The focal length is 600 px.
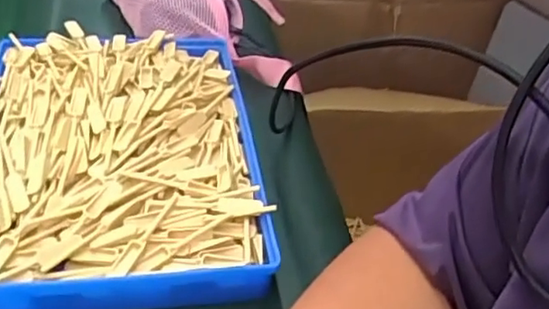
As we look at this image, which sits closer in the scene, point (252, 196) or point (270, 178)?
point (252, 196)

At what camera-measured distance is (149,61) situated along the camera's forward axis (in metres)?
0.600

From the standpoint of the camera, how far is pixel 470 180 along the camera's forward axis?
0.347 meters

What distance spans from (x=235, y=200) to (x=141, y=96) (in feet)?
0.508

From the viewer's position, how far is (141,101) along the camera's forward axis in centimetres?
54.9

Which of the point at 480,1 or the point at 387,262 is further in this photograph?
the point at 480,1

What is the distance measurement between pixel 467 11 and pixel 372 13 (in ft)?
0.643

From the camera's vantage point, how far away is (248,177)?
50.6 centimetres

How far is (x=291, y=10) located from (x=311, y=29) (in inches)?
2.45

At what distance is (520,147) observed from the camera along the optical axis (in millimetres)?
301

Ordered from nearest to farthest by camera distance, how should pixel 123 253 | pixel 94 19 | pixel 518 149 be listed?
pixel 518 149 < pixel 123 253 < pixel 94 19

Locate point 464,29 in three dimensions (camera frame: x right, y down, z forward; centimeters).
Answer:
(38.3, -25.2, 121.7)

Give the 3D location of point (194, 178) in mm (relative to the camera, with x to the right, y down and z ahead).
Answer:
(-66, 20, 496)

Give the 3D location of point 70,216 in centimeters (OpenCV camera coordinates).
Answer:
(-15.4, 4.7, 45.1)

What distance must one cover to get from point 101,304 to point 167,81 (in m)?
0.231

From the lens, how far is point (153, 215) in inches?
18.24

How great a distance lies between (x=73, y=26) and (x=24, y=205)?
23.2 centimetres

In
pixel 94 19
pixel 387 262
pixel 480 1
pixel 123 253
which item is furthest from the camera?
pixel 480 1

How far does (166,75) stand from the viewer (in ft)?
1.896

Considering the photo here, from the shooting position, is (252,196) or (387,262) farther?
(252,196)

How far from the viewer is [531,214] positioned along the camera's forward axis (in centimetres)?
28.9

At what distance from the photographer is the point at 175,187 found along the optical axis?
0.486 meters

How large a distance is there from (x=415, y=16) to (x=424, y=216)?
0.869m
